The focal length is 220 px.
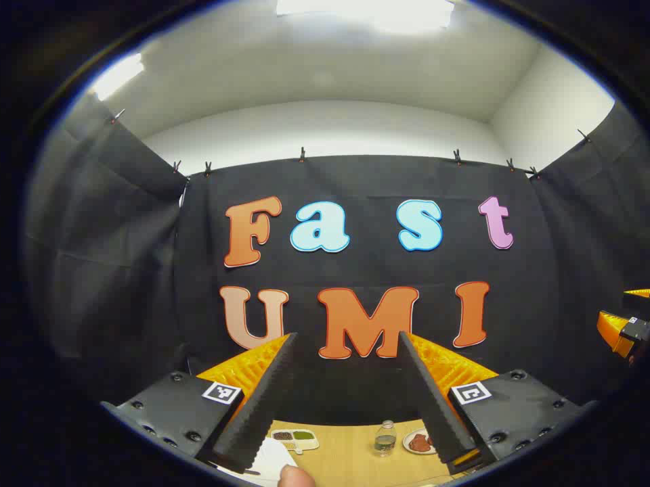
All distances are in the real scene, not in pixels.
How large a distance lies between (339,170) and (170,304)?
1097 millimetres

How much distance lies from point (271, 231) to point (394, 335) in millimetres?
662

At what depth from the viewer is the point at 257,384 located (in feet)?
0.281

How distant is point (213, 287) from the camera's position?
2.911 feet

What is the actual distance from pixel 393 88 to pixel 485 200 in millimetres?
1778

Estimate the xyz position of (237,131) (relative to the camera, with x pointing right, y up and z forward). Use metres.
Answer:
(-0.810, 1.135, 1.596)

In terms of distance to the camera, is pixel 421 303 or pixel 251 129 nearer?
pixel 421 303

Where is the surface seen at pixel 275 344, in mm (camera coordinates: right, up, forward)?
(-37, -81, 136)

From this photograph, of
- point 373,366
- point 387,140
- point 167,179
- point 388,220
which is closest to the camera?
point 373,366

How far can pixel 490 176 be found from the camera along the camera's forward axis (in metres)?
0.787

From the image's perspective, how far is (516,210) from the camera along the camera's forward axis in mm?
707

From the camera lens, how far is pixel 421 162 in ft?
2.877

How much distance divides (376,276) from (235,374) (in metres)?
0.674

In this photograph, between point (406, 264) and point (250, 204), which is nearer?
point (406, 264)

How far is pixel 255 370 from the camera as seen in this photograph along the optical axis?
0.101 metres

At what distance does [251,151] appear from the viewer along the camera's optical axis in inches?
61.32

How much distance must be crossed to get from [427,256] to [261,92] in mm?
2179

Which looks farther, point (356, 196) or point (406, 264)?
point (356, 196)

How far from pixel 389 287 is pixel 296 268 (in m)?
0.348

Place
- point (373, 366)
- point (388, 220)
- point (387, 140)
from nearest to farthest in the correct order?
point (373, 366) → point (388, 220) → point (387, 140)

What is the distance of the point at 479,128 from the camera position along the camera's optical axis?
163.8 cm

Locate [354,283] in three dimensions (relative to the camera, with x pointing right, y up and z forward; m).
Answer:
(0.101, -0.157, 0.734)

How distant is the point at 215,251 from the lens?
0.926 meters
